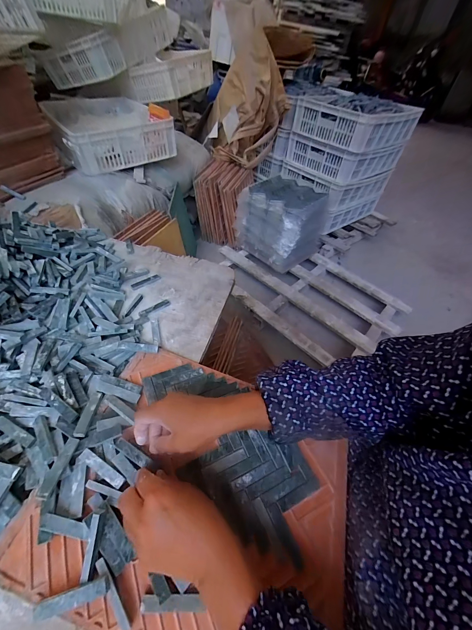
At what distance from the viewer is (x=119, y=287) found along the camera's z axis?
539mm

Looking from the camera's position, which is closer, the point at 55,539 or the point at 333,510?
the point at 55,539

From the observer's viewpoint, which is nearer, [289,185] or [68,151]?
[68,151]

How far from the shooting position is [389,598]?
0.840 ft

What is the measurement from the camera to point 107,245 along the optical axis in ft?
2.075

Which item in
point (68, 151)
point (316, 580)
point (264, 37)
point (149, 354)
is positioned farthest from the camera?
point (264, 37)

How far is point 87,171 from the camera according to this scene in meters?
0.955

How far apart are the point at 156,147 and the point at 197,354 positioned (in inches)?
40.60

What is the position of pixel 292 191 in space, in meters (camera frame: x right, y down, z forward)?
(0.262, -0.566, 1.213)

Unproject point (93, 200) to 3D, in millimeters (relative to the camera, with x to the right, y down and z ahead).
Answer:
(-488, -390, 901)

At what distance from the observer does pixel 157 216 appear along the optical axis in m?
1.022

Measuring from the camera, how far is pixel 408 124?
1.280 metres

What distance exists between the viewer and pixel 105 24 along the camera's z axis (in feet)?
3.335

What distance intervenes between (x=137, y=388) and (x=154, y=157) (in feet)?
3.524

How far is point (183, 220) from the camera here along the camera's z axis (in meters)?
1.352

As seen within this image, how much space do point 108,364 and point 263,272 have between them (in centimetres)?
92.9

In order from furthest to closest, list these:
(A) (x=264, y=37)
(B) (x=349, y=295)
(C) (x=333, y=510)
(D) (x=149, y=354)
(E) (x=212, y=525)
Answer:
(A) (x=264, y=37) → (B) (x=349, y=295) → (D) (x=149, y=354) → (C) (x=333, y=510) → (E) (x=212, y=525)

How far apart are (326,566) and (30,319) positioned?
0.564 metres

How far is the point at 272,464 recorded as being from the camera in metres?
0.360

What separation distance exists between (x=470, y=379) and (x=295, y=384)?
163 mm

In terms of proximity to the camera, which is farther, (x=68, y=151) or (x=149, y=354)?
(x=68, y=151)

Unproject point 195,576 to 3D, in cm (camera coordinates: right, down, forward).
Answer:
(-3.8, 24.0, 24.2)

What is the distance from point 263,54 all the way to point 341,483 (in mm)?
1848
